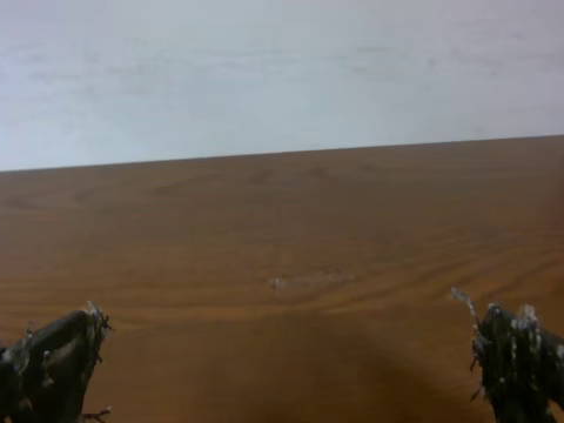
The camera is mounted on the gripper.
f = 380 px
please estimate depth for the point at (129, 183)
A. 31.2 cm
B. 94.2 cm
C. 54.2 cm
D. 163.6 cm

C

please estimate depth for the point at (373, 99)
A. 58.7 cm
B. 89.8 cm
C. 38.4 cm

A

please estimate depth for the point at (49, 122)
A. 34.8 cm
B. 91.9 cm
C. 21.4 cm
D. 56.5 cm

D

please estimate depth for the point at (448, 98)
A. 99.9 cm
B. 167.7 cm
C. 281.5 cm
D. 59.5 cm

D

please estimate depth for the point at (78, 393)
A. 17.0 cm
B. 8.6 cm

B

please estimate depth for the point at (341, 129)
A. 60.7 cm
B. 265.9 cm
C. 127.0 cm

A

